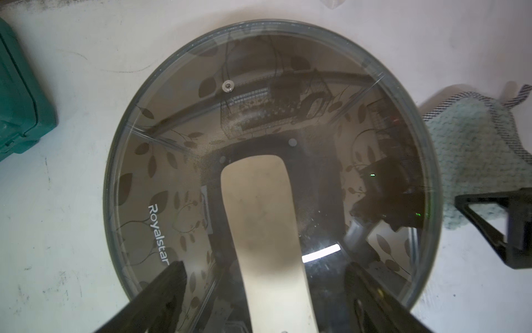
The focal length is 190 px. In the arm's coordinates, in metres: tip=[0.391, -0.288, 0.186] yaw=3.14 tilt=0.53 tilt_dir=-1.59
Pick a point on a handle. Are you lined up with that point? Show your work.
Handle: at (259, 216)
Where the gripper would land: (265, 257)
Gap right in the image ≈ -0.003 m
Gap up in the image ≈ 0.023 m
Image right, in the arm's axes = (cos(yaw), sin(yaw)) = (cos(3.14), sin(3.14)) = (-1.000, 0.002)
Image up, in the arm's axes = (-sin(yaw), cos(yaw)) = (-0.002, -1.000)
Move = gap right · image right + gap up · image up = -0.003 · (-1.000, 0.002) + 0.023 · (-0.002, -1.000) = (0.003, -0.023) m
New position = tip + move = (0.391, -0.288) + (0.003, -0.023) = (0.394, -0.311) m
Length of the move = √(0.003² + (-0.023)²) = 0.023 m
Lined up (within 0.02 m)? 0.023 ≥ 0.02, so no
